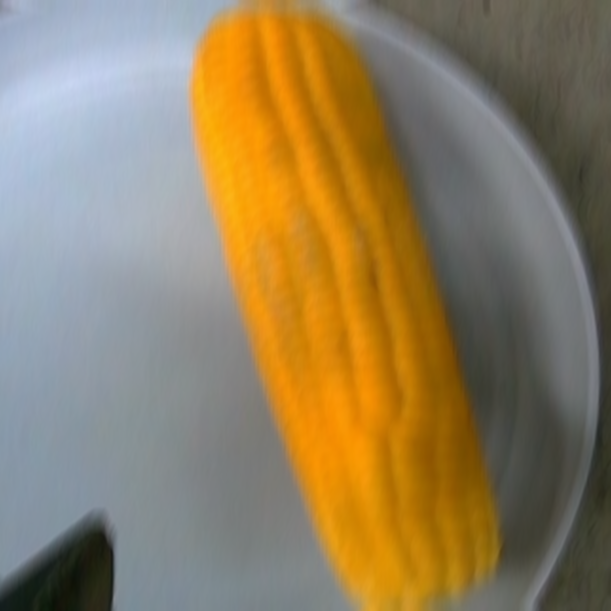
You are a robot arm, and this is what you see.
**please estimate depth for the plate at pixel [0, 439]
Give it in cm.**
20.4

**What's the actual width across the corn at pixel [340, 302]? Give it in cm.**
4.6

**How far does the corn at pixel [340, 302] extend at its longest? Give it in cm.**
15.1

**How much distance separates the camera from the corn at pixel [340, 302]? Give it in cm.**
16.7

